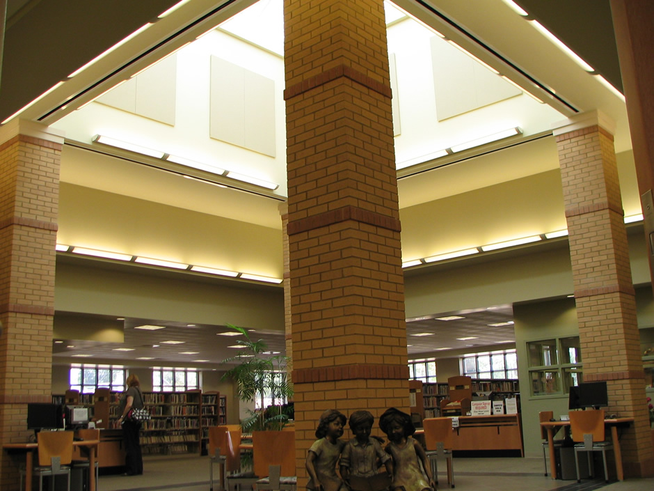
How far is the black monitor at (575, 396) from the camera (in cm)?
937.5
